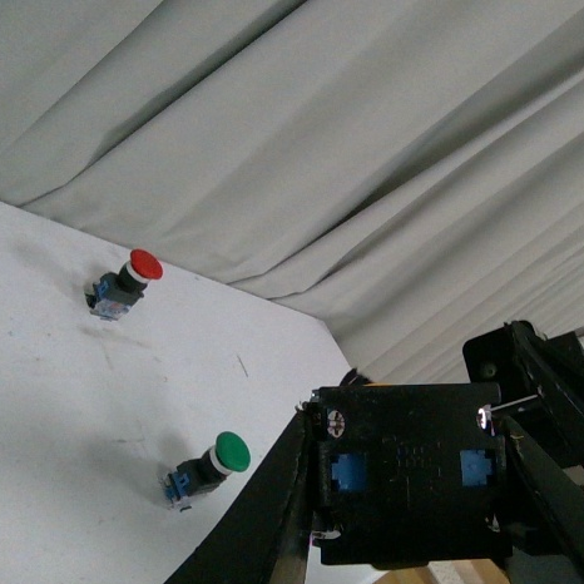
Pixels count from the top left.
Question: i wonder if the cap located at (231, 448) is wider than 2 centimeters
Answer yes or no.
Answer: yes

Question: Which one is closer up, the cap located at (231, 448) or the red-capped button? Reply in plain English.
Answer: Should be the cap.

